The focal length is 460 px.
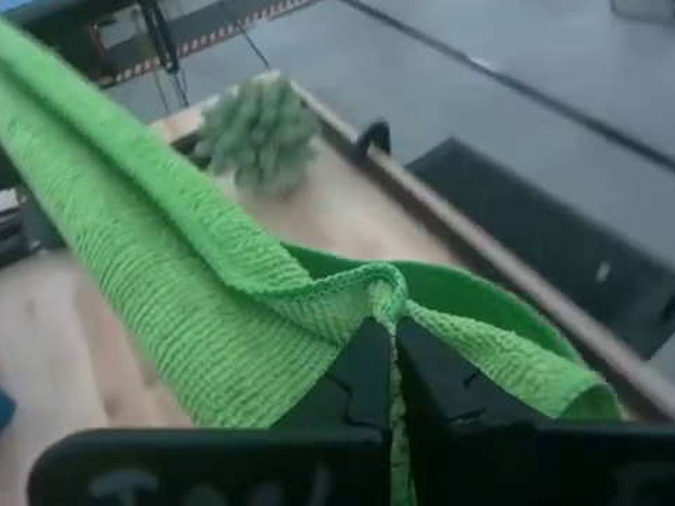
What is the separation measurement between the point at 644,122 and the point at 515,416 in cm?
238.8

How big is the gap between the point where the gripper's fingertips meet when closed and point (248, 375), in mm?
40

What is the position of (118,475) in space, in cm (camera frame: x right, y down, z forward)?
(-1.7, 1.8, 3.6)

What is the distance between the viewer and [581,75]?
7.380 ft

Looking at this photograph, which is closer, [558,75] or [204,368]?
[204,368]

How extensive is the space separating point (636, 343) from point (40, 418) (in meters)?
0.81

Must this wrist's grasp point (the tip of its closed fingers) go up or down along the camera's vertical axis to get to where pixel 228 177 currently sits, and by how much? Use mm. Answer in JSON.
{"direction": "up", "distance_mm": 126}

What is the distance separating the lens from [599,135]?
1.95 m

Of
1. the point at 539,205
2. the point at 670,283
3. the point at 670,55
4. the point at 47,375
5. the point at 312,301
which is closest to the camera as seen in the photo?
the point at 312,301

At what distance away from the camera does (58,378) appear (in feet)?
1.60

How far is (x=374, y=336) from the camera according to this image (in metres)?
0.09

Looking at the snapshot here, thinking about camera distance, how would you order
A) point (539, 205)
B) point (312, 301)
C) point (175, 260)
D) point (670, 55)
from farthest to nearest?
point (670, 55) > point (539, 205) > point (175, 260) > point (312, 301)

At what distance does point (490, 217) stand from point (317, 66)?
2.06m

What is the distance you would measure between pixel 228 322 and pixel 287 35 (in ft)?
10.36

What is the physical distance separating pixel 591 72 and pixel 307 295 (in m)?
2.64

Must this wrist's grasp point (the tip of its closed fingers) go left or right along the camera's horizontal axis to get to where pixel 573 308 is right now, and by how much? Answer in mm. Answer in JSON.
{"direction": "right", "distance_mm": 231}

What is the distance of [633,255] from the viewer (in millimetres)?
804

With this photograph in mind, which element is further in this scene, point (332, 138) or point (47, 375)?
point (332, 138)

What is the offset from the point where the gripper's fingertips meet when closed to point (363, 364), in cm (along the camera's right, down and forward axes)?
(-0.6, 0.0, -3.1)

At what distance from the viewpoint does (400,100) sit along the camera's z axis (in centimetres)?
232.1

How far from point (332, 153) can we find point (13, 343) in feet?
1.54

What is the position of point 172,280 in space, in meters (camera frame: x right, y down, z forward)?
(-0.050, 0.008, 0.139)

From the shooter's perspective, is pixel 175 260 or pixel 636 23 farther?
pixel 636 23

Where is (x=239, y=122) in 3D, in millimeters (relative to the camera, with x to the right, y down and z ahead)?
(-114, -151, 532)

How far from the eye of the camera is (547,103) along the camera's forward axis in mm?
2147

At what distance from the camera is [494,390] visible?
0.07m

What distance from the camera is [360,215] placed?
589 millimetres
